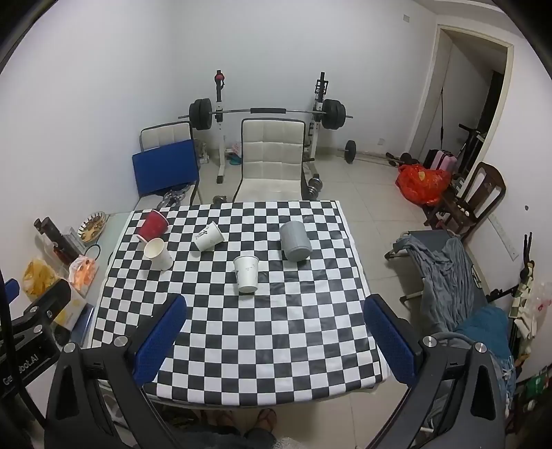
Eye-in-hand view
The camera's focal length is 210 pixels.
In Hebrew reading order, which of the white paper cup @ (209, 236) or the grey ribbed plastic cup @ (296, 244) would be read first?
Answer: the grey ribbed plastic cup
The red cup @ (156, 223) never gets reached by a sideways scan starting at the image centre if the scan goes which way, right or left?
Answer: right
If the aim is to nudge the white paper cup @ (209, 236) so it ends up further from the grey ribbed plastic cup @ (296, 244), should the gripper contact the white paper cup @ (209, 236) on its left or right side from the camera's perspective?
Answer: right
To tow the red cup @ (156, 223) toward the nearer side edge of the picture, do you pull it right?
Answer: no
